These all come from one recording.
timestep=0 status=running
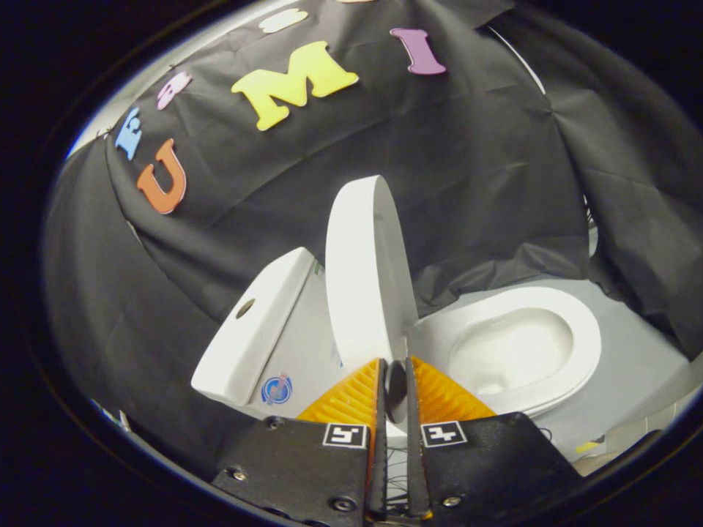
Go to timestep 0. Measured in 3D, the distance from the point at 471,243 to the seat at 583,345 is 0.81 metres.
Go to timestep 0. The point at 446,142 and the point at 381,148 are 0.25 metres apart.
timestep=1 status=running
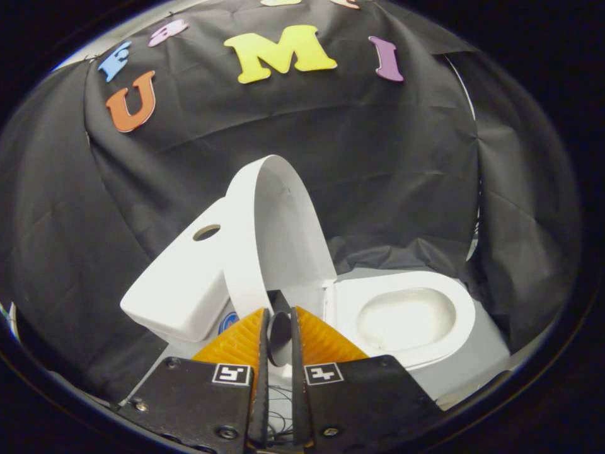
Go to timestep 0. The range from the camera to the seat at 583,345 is 0.23 metres.
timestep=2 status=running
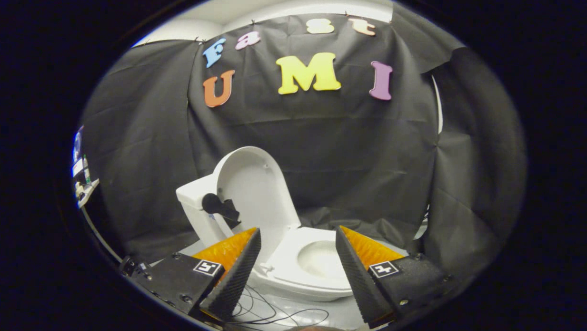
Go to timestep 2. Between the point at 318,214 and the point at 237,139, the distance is 0.93 metres.
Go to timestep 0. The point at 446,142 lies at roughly 0.72 metres from the camera.
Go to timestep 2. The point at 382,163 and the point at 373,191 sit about 0.24 metres from each other.
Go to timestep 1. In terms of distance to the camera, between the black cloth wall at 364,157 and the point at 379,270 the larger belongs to the point at 379,270.
